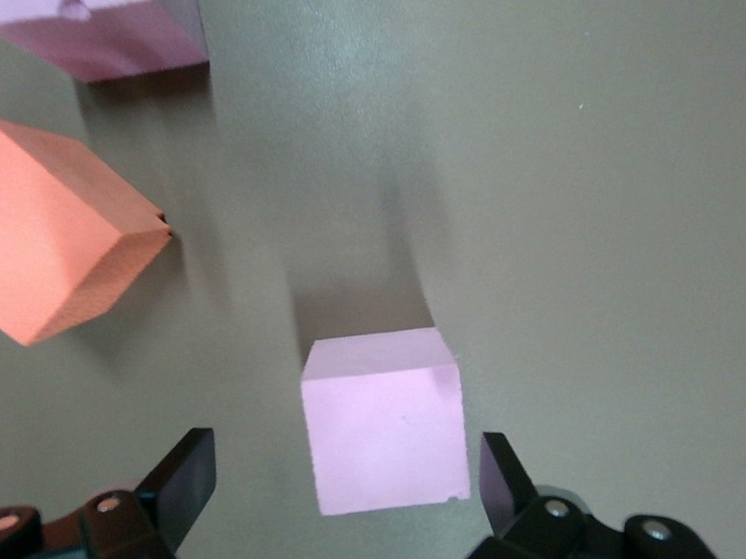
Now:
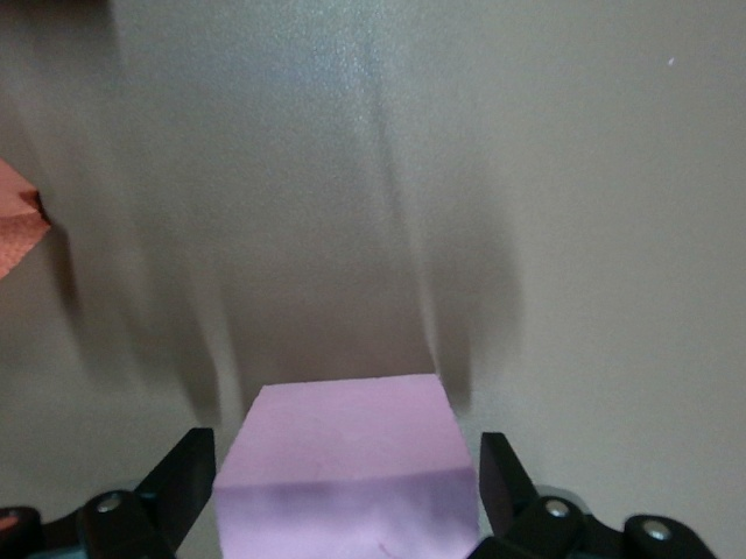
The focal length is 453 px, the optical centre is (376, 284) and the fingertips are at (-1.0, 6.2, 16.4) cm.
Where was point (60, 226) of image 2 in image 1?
[177, 235]
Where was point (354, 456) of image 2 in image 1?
[384, 365]
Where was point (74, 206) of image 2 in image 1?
[186, 222]
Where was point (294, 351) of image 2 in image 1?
[336, 315]
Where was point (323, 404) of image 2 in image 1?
[359, 346]
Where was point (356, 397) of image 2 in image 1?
[381, 341]
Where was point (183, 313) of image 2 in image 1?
[259, 291]
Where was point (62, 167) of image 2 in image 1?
[179, 196]
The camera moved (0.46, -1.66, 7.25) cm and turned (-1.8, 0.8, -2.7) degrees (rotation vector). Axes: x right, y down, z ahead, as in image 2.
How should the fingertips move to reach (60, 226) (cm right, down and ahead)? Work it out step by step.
Same point in image 1: (177, 235)
Lens distortion: small
Corrected for the turn = (177, 235) rotated by (1.8, -0.8, 2.7) degrees = (171, 211)
Disparity in x = 171 − 60 = 111 px
Pixels from centre = 171 − 376 = -205 px
Depth = (focal length × move right − pixels from centre × move ahead) ÷ disparity = (453 × 0.46 − (-205) × 7.25) ÷ 111 = (208.38 − (-1486.25)) ÷ 111 = 1694.63 ÷ 111 = 15.3 cm
Right of the camera = (x − centre x) × depth ÷ focal length = (60 − 376) × 15.3 ÷ 453 = -10.7 cm
Down from the camera = (y − centre y) × depth ÷ focal length = (226 − 284) × 15.3 ÷ 453 = -2.0 cm
From the fingertips = (right, down, depth) − fingertips = (-10.7, -2.0, 15.3) − (-1.0, 6.2, 16.4) = (-9.7, -8.2, -1.1) cm
Between the fingers? no
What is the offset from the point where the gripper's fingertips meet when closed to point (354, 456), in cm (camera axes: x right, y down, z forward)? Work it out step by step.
Same point in image 1: (384, 365)
Lens distortion: small
Corrected for the turn = (384, 365) rotated by (1.8, -0.8, 2.7) degrees = (374, 351)
Disparity in y = 351 − 456 = -105 px
Pixels from centre = 351 − 284 = 67 px
Depth = (focal length × move down − pixels from centre × move ahead) ÷ disparity = (453 × (-1.66) − 67 × 7.25) ÷ (-105) = (-751.98 − 485.75) ÷ (-105) = -1237.73 ÷ (-105) = 11.8 cm
Right of the camera = (x − centre x) × depth ÷ focal length = (354 − 376) × 11.8 ÷ 453 = -0.6 cm
Down from the camera = (y − centre y) × depth ÷ focal length = (456 − 284) × 11.8 ÷ 453 = 4.5 cm
From the fingertips = (right, down, depth) − fingertips = (-0.6, 4.5, 11.8) − (-1.0, 6.2, 16.4) = (0.4, -1.7, -4.6) cm
Between the fingers? no
